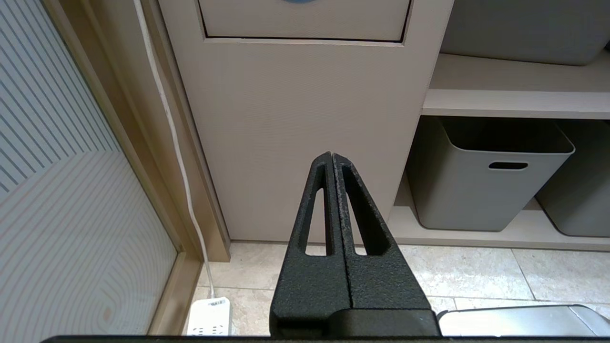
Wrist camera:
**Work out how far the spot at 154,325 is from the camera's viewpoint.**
about 58 centimetres

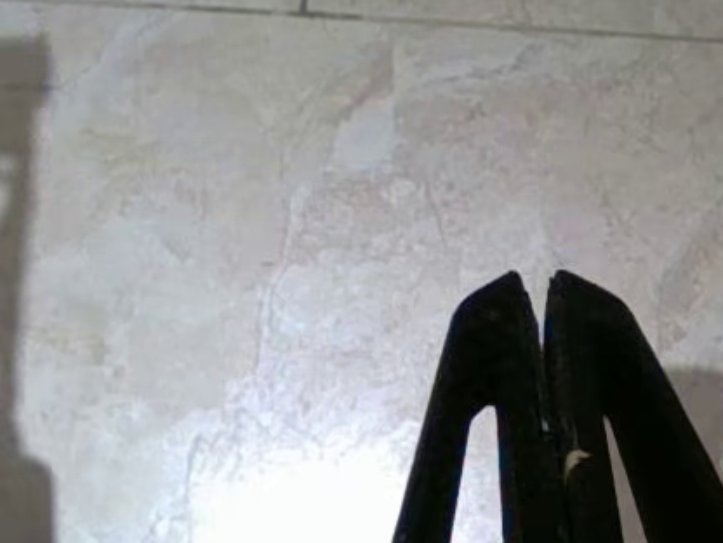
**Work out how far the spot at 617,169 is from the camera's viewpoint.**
about 63 centimetres

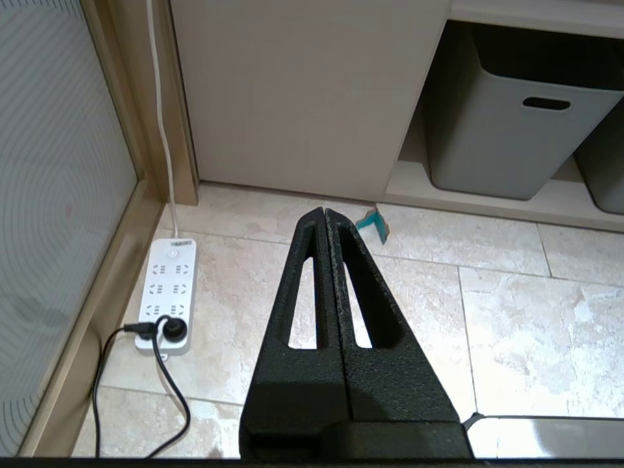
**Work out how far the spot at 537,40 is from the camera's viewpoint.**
about 90 centimetres

